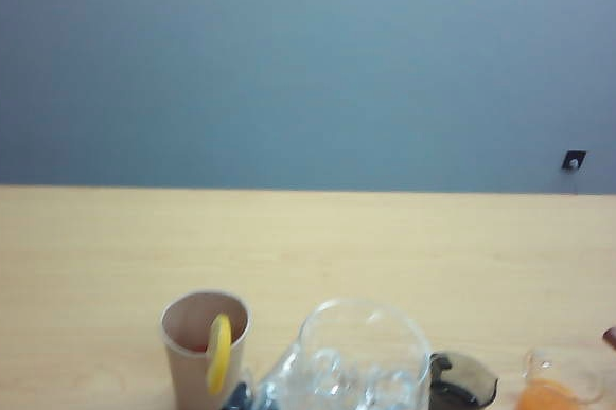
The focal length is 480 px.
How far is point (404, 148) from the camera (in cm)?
178.1
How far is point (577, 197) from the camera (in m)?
0.874
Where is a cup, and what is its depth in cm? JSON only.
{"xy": [189, 317], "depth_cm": 42.8}
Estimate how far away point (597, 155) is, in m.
2.014
